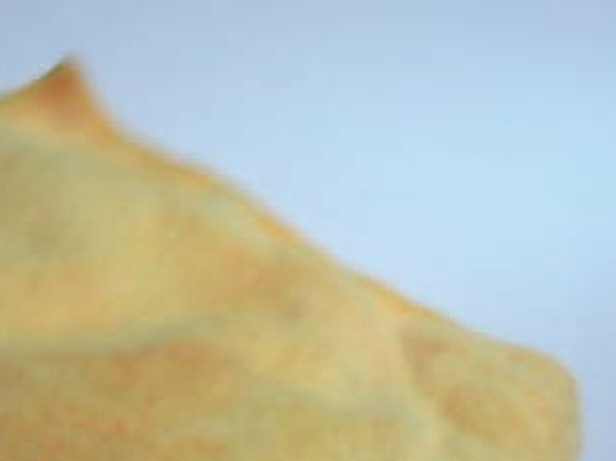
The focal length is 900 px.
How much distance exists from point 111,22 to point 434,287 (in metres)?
0.121

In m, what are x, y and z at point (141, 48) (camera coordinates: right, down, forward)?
(-0.046, -0.050, 0.261)

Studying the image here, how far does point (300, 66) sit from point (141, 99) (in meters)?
0.063

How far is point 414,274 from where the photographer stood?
278 mm

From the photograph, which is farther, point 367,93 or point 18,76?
point 367,93

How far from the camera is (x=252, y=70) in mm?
282

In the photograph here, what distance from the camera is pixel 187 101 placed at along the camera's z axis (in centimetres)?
26.1

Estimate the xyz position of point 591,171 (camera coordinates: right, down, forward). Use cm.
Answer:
(11.8, -2.5, 36.7)

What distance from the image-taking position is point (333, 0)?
1.059 feet

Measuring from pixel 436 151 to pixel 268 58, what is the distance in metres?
0.068

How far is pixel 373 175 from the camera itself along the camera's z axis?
0.951 feet

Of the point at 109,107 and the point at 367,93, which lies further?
the point at 367,93

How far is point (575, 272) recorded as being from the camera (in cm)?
32.6

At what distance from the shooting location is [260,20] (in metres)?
0.296

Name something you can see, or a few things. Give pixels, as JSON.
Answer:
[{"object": "rag", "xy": [131, 444]}]

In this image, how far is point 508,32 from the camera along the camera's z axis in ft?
1.254

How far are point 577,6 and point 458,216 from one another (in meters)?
0.182
